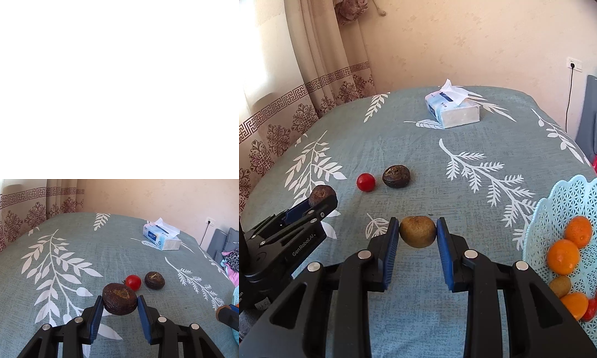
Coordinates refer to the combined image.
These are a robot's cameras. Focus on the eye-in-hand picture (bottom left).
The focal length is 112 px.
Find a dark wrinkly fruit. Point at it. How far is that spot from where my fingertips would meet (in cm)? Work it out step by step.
Where the fingertips would meet: pixel (120, 299), depth ≈ 13.1 cm
Dark wrinkly fruit: pixel (119, 301), depth ≈ 10.9 cm
Forward = object depth − fingertip depth = 10.9 − 13.1 = -2.2 cm
Right of the fingertips ≈ 0.0 cm
Down from the fingertips ≈ -0.3 cm
Distance = √(forward² + right² + down²) = √((-2.2)² + 0.0² + (-0.3)²) = 2.2 cm
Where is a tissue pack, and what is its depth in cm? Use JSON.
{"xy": [161, 237], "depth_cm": 32.4}
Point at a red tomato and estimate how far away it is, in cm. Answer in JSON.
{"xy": [133, 282], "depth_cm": 18.6}
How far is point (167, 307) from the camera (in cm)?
17.9
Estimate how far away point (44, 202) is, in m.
0.363
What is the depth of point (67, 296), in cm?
16.2
